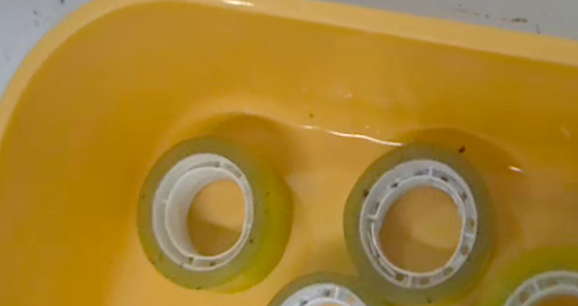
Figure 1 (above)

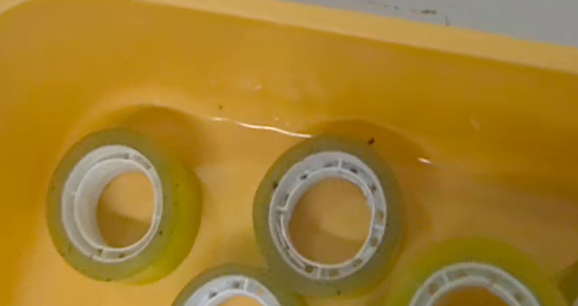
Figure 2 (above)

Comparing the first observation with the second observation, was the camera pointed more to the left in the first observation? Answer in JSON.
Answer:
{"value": "yes"}
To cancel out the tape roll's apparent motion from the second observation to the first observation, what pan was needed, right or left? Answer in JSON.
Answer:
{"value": "right"}
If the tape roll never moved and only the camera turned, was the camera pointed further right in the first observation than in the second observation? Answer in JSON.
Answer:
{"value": "no"}
